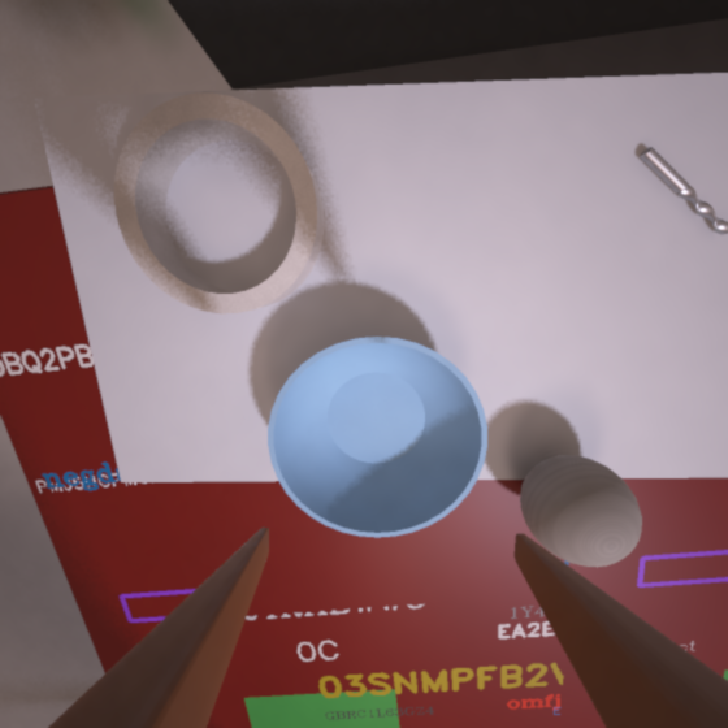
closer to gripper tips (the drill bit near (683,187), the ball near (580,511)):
ball
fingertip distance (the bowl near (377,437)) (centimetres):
10.7
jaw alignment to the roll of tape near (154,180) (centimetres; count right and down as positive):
-11.2, -13.5
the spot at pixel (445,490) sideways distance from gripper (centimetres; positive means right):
3.7
